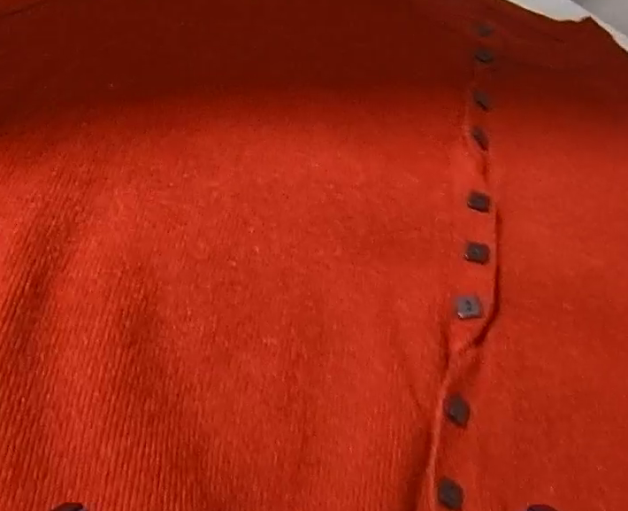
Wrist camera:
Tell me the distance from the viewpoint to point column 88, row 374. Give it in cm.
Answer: 18.7cm
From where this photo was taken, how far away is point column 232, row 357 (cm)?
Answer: 20.7cm
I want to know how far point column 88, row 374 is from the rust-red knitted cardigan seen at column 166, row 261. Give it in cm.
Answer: 4.8cm
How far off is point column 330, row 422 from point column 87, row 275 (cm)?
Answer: 9.1cm
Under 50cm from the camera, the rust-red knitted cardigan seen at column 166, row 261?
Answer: Yes
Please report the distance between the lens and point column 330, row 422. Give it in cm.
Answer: 20.6cm
